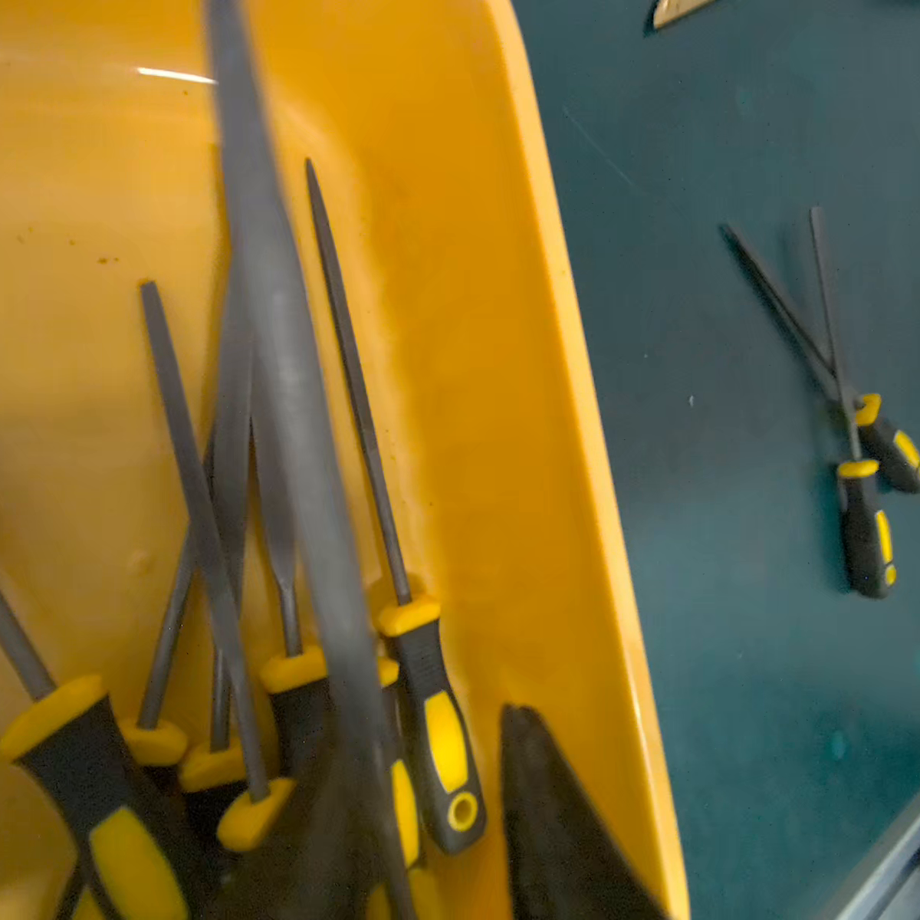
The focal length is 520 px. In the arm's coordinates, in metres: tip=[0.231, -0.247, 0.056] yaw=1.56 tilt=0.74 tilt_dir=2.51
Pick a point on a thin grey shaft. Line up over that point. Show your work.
Thin grey shaft: pixel (166, 366)
Spot straight below the gripper: (382, 692)
Offset right in the picture ≈ -0.049 m
Offset up in the picture ≈ 0.070 m
Picture right, in the arm's axes = (cos(yaw), sin(yaw)) = (cos(1.56), sin(1.56)) = (0.011, 1.000)
Picture up, in the arm's axes = (-sin(yaw), cos(yaw)) = (-1.000, 0.011)
Move = offset right × picture right + offset up × picture up = -0.049 × (0.011, 1.000) + 0.070 × (-1.000, 0.011) = (-0.071, -0.048) m
Goal = tip + move = (0.231, -0.247) + (-0.071, -0.048) = (0.160, -0.295) m
Distance to move = √((-0.071)² + (-0.048)²) = 0.086 m
Already lined up (within 0.02 m)? 0.086 ≥ 0.02, so no
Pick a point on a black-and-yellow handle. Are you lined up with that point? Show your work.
Black-and-yellow handle: pixel (862, 515)
Spot straight below the gripper: (382, 692)
Offset right in the picture ≈ 0.240 m
Offset up in the picture ≈ 0.037 m
Picture right, in the arm's axes = (cos(yaw), sin(yaw)) = (cos(1.56), sin(1.56)) = (0.011, 1.000)
Picture up, in the arm's axes = (-sin(yaw), cos(yaw)) = (-1.000, 0.011)
Move = offset right × picture right + offset up × picture up = 0.240 × (0.011, 1.000) + 0.037 × (-1.000, 0.011) = (-0.034, 0.240) m
Goal = tip + move = (0.231, -0.247) + (-0.034, 0.240) = (0.197, -0.007) m
Distance to move = √((-0.034)² + 0.240²) = 0.242 m
Lined up (within 0.02 m)? 0.242 ≥ 0.02, so no
